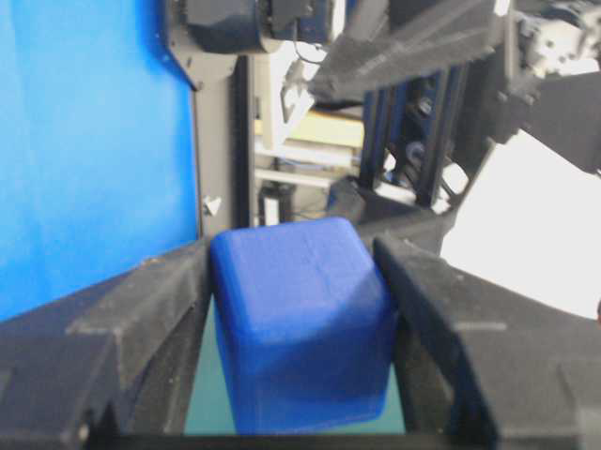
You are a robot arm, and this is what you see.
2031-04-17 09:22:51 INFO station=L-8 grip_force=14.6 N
If I'm looking through this camera, how far away is the point located at column 299, row 332 (mm)? Just the number. 121
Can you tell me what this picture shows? A close-up view from a robot gripper shows its dark fingers around a blue block, with a bright blue panel and blurry robot equipment in the background.
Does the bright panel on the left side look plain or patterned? Mostly plain, solid blue
how far apart the point located at column 299, row 332 and the spot at column 187, row 329
Use mm. Just the number. 31
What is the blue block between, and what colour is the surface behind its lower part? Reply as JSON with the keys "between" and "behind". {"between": "two dark gripper fingers", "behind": "green"}
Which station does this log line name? The log line names station L-8.
